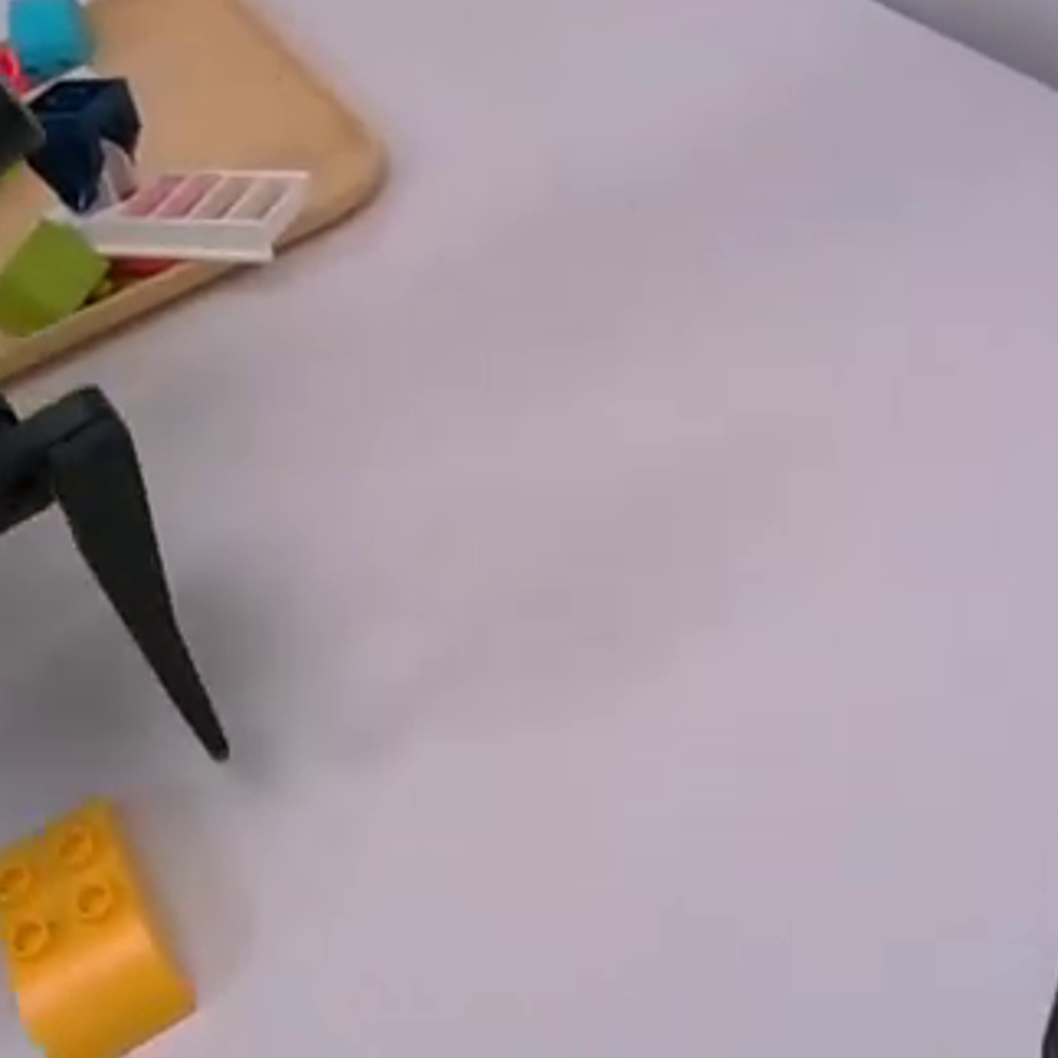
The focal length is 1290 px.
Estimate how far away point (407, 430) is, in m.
0.394
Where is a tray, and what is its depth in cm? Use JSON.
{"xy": [227, 96], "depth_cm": 56.4}
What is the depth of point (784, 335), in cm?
38.1
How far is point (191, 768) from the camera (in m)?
0.330
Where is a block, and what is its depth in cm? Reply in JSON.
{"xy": [96, 977], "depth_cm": 27.5}
